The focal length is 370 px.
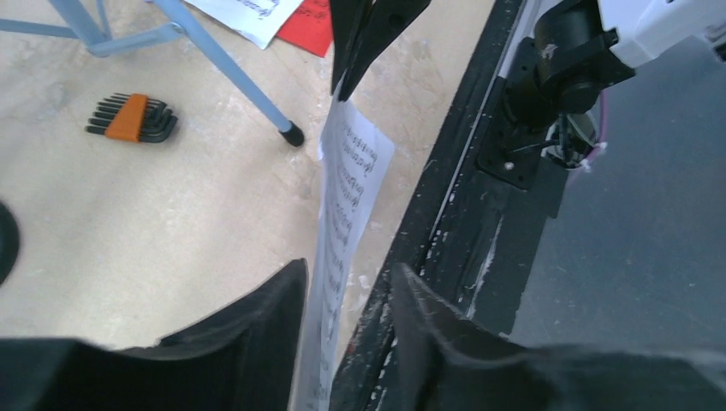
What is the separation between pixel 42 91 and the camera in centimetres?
35.3

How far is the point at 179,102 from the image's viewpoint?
1.235 feet

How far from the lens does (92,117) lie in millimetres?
356

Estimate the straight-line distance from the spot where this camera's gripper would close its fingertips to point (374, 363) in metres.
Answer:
0.247

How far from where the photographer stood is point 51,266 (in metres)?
0.321

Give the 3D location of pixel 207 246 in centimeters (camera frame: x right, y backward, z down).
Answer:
(-15.2, -35.0, 3.7)

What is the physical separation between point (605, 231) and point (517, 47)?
0.833 feet

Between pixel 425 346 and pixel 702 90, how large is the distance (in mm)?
665

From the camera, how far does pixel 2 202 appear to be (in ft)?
1.067

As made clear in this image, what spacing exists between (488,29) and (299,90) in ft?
0.864

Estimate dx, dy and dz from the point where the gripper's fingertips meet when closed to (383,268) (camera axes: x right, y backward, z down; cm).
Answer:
(2.3, -23.1, 3.8)

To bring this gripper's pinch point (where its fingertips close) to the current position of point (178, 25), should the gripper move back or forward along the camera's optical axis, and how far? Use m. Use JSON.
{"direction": "forward", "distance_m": 0.103}

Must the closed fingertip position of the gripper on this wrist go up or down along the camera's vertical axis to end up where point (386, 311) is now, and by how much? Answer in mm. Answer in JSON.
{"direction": "down", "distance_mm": 84}

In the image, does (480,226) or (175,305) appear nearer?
(175,305)

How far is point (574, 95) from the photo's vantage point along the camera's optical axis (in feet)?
1.090

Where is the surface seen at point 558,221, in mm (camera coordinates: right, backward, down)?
(220, -422, 16)

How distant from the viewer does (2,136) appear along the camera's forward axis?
33.8 cm

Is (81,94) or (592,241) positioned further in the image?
(592,241)

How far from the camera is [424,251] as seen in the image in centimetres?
39.1

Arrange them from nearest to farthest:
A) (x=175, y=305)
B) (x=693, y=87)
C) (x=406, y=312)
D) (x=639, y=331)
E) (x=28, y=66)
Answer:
(x=406, y=312), (x=175, y=305), (x=28, y=66), (x=639, y=331), (x=693, y=87)

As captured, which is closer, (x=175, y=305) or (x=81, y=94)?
(x=175, y=305)

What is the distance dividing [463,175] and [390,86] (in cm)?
13.2

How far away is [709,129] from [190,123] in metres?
0.658

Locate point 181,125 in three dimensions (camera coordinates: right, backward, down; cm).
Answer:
(-18.8, -37.2, -8.3)

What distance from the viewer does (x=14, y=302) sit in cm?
31.0

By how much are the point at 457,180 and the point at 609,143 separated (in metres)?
0.216

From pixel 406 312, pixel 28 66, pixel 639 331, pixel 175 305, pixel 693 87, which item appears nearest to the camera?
pixel 406 312
